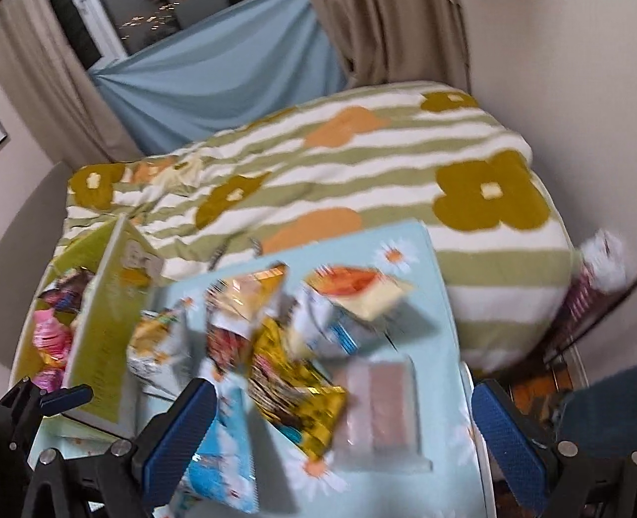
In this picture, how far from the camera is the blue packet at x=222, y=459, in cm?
20.0 cm
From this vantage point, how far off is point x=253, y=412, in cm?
27.5 cm
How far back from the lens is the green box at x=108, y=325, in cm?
30.8 cm
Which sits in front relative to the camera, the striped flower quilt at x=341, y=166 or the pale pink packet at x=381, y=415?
the pale pink packet
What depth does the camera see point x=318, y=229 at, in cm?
67.7 cm
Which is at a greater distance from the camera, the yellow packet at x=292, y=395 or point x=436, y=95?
point x=436, y=95
